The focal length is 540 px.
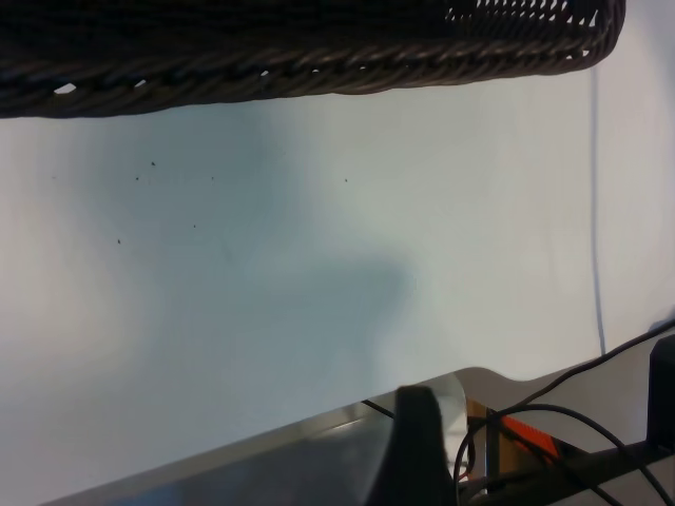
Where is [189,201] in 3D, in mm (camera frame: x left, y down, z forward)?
(84, -20, 295)

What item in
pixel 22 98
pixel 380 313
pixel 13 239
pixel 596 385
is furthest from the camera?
pixel 596 385

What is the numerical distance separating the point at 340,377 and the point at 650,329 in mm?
328

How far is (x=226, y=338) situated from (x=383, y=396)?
128mm

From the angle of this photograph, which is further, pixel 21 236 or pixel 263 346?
pixel 263 346

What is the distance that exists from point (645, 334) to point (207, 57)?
484 millimetres

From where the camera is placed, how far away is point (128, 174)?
27.8 cm

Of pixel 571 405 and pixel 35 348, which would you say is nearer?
pixel 35 348

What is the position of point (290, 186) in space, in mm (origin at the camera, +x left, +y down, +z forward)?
(32, -31, 320)

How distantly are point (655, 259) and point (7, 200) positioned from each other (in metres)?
0.502

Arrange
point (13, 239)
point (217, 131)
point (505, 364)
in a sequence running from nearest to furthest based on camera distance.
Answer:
1. point (13, 239)
2. point (217, 131)
3. point (505, 364)

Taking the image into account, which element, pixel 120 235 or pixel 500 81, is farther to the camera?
pixel 500 81

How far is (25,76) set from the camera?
16.9 cm

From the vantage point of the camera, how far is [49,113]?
0.174 metres

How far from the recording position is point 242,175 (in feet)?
1.003

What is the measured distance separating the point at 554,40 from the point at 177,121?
0.631 feet

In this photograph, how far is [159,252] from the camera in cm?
29.2

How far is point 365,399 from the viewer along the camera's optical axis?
372mm

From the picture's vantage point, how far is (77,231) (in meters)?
0.272

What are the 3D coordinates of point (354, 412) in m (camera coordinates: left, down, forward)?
(-0.007, 0.122, 0.385)

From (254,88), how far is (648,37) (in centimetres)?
37.8

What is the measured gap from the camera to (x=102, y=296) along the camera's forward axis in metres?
0.282

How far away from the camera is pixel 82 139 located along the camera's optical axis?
266 millimetres
